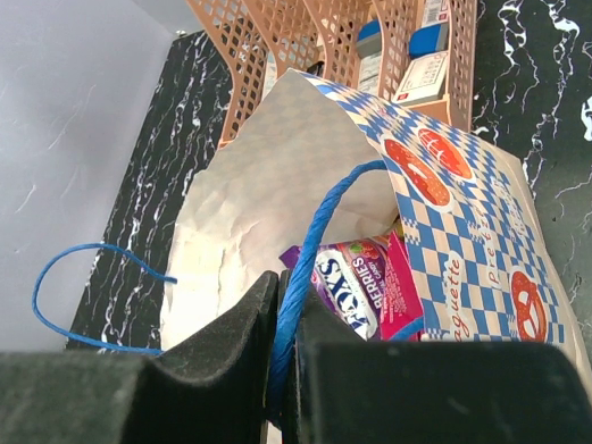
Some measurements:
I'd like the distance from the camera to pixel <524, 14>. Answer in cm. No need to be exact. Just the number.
54
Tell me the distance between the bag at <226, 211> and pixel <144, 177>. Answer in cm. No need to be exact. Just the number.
53
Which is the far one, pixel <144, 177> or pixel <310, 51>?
pixel <144, 177>
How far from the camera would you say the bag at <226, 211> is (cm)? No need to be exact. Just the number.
41
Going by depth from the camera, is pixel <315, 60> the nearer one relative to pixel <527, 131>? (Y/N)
N.
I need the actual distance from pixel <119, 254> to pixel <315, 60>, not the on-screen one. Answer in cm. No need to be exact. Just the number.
49
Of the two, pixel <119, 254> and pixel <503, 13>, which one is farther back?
pixel <119, 254>
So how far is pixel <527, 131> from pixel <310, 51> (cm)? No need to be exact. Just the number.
35
